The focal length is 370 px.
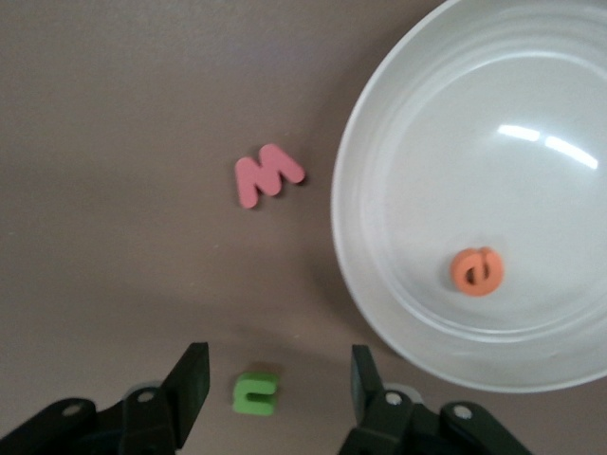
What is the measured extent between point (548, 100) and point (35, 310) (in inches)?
11.75

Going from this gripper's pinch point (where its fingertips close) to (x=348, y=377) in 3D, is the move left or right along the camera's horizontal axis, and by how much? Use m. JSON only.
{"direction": "right", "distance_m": 0.036}

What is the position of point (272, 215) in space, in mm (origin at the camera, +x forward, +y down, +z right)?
(197, -7, -18)

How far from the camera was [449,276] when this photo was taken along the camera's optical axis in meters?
0.197

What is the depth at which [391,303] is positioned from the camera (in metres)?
0.189

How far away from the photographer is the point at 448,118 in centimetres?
17.9

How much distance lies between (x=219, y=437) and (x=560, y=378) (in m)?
0.198

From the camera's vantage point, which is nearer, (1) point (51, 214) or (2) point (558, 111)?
(2) point (558, 111)

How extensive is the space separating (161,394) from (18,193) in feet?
0.508

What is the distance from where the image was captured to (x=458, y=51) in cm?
16.8

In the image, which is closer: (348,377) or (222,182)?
(222,182)

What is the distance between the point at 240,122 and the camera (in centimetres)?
18.7

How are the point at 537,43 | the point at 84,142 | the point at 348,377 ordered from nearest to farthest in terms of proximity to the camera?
the point at 537,43
the point at 84,142
the point at 348,377

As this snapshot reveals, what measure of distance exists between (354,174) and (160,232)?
0.359ft

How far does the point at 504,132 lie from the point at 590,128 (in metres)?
0.042

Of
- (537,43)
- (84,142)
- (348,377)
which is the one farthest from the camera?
(348,377)

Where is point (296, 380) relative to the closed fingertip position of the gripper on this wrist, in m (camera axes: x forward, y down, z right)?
(0.054, 0.031, 0.005)

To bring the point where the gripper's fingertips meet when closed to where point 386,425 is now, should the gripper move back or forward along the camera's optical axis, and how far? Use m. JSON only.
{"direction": "back", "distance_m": 0.064}

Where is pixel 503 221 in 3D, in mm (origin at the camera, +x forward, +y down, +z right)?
(191, -4, 103)

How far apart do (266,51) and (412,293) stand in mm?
145

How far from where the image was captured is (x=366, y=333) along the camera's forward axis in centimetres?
21.1

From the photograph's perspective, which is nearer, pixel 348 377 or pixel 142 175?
pixel 142 175

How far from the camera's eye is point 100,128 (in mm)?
189

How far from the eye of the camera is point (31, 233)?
20.2 centimetres

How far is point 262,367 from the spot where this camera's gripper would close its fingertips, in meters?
0.059

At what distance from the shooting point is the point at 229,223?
0.198 meters

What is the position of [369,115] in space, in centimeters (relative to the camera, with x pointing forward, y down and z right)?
(16.4, -5.1, 2.8)
